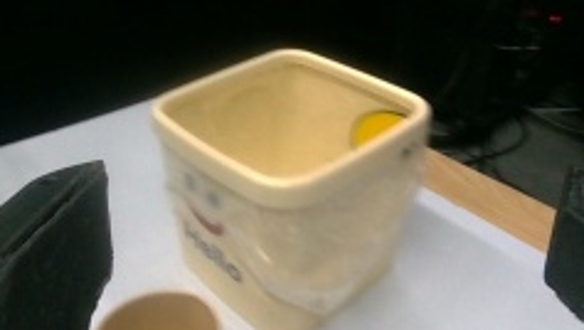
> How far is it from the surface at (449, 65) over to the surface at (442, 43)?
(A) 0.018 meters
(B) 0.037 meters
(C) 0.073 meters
(C)
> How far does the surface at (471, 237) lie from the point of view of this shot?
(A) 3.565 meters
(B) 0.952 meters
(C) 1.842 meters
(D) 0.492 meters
(D)
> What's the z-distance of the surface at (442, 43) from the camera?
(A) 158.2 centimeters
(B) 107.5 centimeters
(A)
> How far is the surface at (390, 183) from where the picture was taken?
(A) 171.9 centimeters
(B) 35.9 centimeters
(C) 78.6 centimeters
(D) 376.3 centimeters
(B)
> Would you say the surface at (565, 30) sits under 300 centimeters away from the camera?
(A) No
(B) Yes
(B)
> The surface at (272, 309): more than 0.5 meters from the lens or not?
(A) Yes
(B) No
(B)
